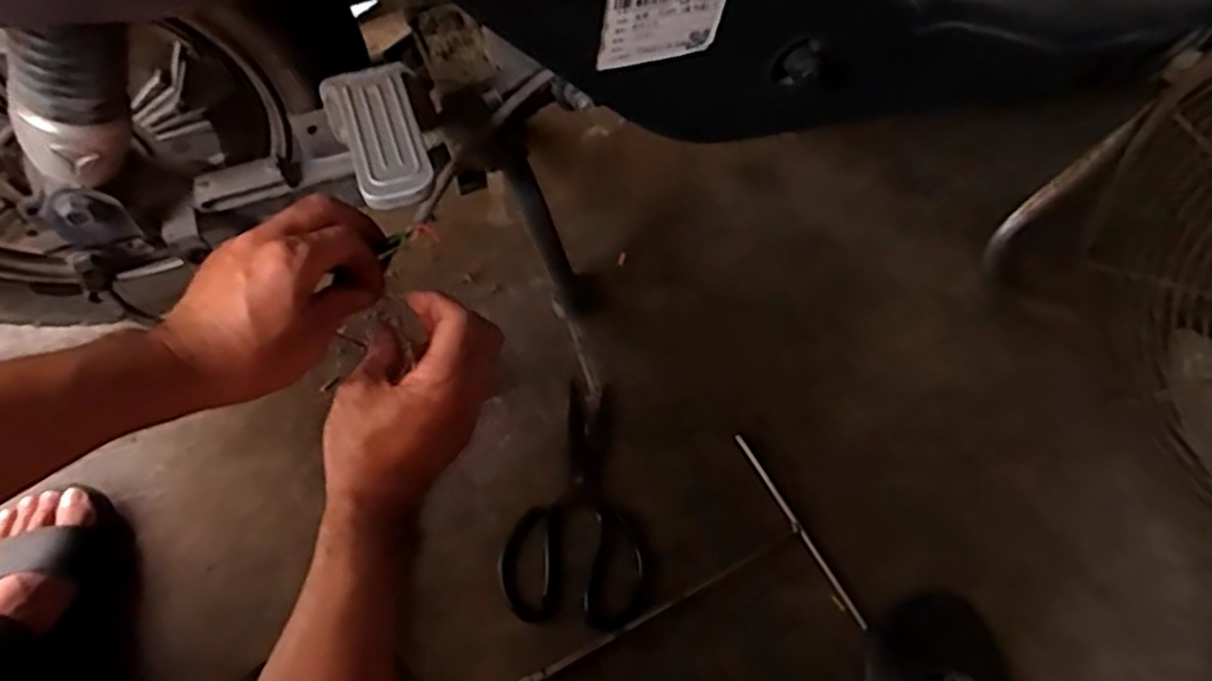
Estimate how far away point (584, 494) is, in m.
0.69
